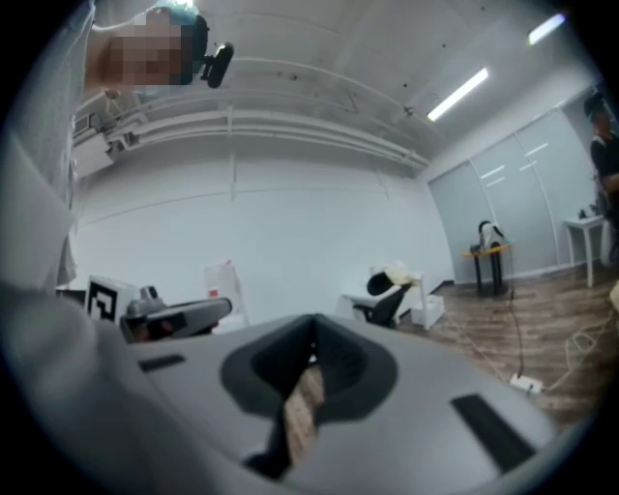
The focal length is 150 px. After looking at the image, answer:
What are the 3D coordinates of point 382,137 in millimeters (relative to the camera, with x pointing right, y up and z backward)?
(1505, 2298, -2561)

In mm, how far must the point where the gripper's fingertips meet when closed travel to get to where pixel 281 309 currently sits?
1540

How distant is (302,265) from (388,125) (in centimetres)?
292.5

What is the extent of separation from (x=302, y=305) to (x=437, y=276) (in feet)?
10.065

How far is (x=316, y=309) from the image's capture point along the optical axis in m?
1.586

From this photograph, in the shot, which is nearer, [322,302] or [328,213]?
[322,302]

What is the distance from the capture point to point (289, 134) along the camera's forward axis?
1.563 meters

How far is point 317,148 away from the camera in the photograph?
2189 mm

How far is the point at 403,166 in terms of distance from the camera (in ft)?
9.918

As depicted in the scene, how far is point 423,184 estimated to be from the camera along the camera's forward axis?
2.859 m

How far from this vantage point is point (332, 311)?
1.643 m

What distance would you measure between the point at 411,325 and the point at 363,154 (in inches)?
123.59

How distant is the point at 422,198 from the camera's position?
2.952 meters

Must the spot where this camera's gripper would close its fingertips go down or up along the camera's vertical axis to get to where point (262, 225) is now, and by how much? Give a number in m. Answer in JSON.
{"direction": "up", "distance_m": 0.257}

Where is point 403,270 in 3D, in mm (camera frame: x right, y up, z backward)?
(550, -160, -791)

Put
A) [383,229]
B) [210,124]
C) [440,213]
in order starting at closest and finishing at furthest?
1. [210,124]
2. [383,229]
3. [440,213]

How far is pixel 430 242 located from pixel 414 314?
1873mm

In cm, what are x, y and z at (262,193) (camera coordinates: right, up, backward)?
(-61.1, 60.8, -166.2)

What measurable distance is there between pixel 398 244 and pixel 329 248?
1.364 meters

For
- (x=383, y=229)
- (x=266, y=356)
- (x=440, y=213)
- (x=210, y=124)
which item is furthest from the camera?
(x=440, y=213)

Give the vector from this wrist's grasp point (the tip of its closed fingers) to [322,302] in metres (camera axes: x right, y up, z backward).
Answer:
(0.120, -0.631, -1.523)

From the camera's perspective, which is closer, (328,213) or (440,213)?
(328,213)

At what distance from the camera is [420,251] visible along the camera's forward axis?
248.0cm

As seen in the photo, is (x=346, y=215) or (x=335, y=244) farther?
(x=346, y=215)

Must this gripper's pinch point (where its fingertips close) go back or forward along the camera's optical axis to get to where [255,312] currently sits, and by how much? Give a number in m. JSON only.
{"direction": "forward", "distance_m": 1.260}

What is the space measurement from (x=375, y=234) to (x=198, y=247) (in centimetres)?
233.0

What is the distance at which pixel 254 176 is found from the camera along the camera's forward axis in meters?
1.699
